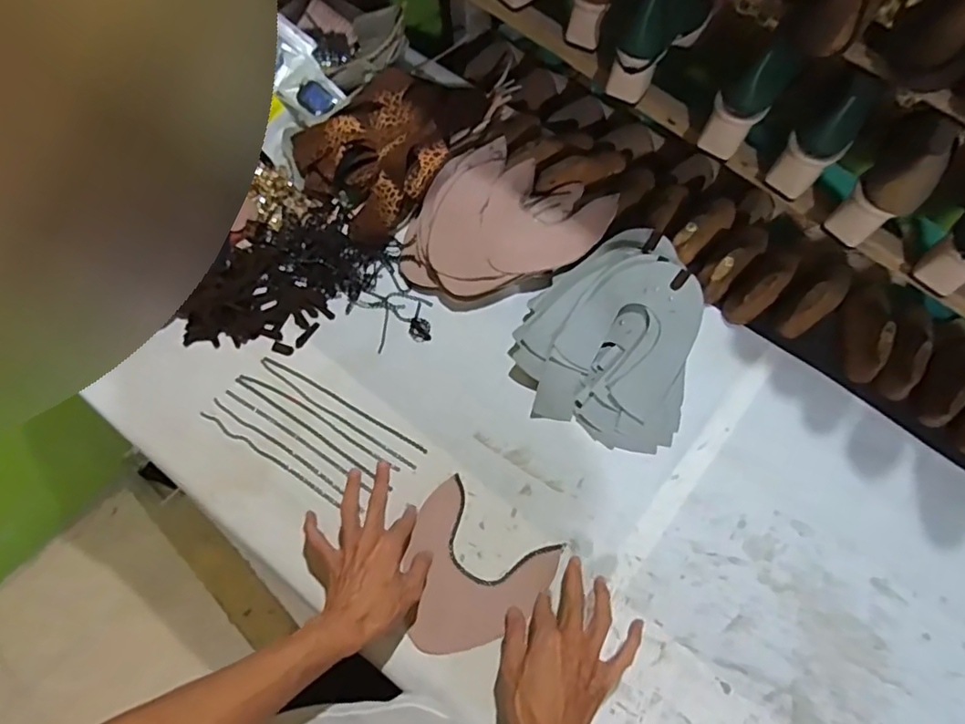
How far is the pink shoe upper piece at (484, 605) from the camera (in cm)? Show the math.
Edges: (458, 475), (429, 654)
True size ≈ 19.7 cm
Size in pixels = √((458 - 429)² + (654 - 475)²) = 181 px
Focal length ≈ 590 px
Depth = focal length × true size / size in pixels = 590 × 19.7 / 181 = 64.2 cm
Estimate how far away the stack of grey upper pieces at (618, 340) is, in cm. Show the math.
Edges: (637, 227), (637, 453)
True size ≈ 26.8 cm
Size in pixels = 453 - 227 = 226 px
Depth = focal length × true size / size in pixels = 590 × 26.8 / 226 = 70.0 cm
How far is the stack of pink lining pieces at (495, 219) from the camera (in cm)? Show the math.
Edges: (437, 173), (589, 250)
True size ≈ 22.5 cm
Size in pixels = √((589 - 437)² + (250 - 173)²) = 170 px
Depth = focal length × true size / size in pixels = 590 × 22.5 / 170 = 78.1 cm
